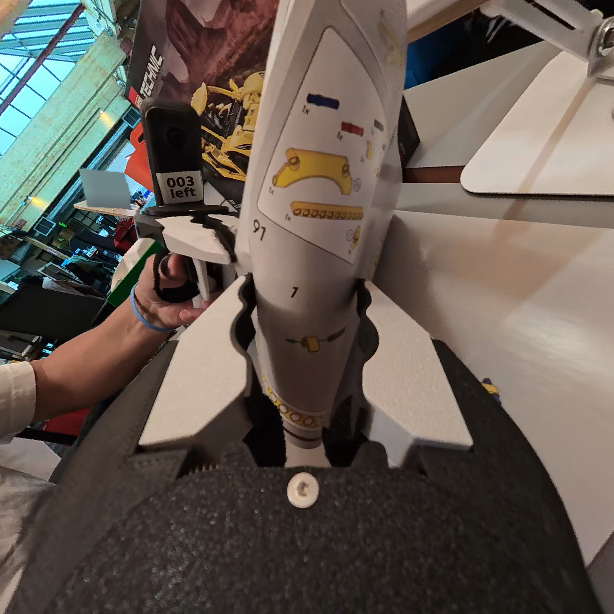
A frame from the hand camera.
the depth at the surface at 484,380? Roughly is fine. Write numbers in words.
=> Six inches
Which of these is closer to the viewer: the surface at 117,354 or the surface at 251,37?
=> The surface at 251,37
Give me the direct distance from the surface at 539,397 to the surface at 117,354. Roughly is fine. Write numbers in words.
=> Eighteen inches
I need to know if the surface at 539,454 is closer than 2 inches to the camera. Write 1 for yes and 0 for no.
=> 0
need distance the surface at 497,248 to the surface at 539,454
Roughly is fine. Write numbers in words.
=> Five inches
If I'm looking through this camera, how far away is the surface at 497,248? Roughly is fine. Write numbers in words.
=> Seven inches
Estimate depth: the surface at 539,397. Roughly is fine. Write numbers in words.
=> Five inches
